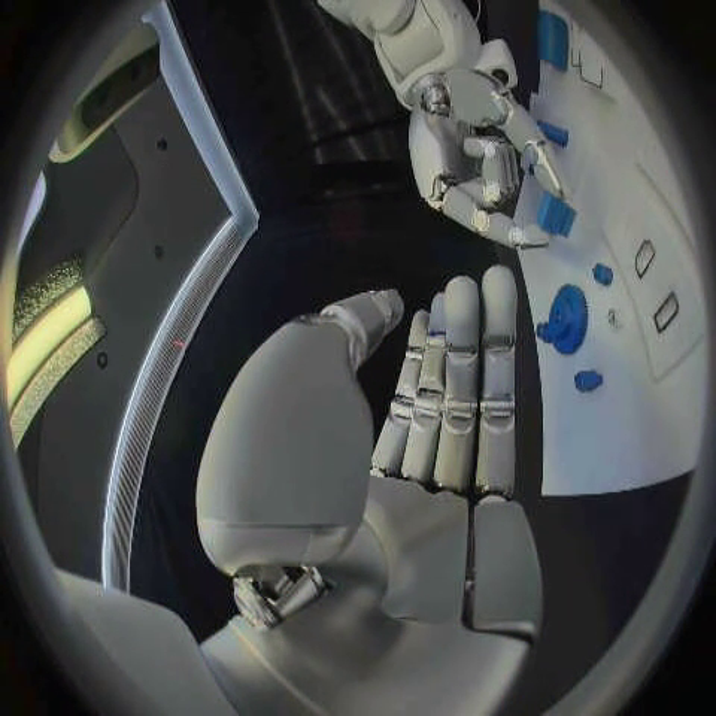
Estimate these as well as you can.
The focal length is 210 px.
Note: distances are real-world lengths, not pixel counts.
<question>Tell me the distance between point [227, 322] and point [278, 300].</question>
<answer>0.39 m.</answer>
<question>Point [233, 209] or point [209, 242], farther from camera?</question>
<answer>Point [233, 209].</answer>
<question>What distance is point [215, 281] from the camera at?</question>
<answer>1.32 m.</answer>
